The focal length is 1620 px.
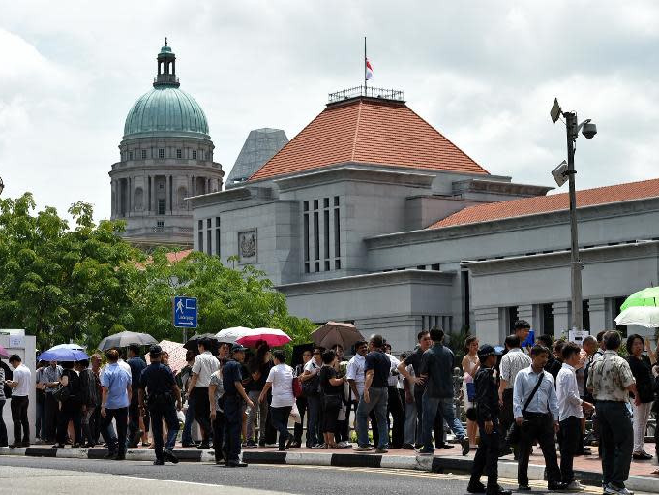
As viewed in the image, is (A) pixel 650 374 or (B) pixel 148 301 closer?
(A) pixel 650 374

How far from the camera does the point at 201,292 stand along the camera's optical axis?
208 ft

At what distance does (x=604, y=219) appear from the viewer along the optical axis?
73259 millimetres

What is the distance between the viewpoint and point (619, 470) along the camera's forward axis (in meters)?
17.0

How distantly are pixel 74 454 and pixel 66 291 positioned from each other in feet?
96.9

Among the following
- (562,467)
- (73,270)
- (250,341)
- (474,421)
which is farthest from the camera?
(73,270)

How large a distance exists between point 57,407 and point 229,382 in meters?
7.42

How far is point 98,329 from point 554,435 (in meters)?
38.5

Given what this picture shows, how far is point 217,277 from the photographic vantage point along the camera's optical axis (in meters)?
66.1

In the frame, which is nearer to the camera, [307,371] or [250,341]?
[307,371]

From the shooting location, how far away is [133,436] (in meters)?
27.2

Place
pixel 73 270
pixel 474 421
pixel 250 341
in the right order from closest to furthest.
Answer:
pixel 474 421 < pixel 250 341 < pixel 73 270

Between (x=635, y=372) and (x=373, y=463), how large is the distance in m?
4.26

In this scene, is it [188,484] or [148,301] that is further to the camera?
[148,301]

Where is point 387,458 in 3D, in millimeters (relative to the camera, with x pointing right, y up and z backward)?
(794, -2884, -22114)

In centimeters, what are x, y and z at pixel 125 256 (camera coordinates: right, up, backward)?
(-715, -30, -5655)

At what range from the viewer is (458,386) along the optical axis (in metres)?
30.1

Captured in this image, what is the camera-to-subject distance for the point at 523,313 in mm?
71612

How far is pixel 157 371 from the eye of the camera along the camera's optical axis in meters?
22.4

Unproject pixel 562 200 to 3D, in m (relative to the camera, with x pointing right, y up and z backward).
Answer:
(11.17, 2.27, -77.50)

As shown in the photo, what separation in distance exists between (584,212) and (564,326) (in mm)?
7389

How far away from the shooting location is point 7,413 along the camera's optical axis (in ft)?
94.7

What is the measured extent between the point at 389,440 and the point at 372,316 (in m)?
52.0
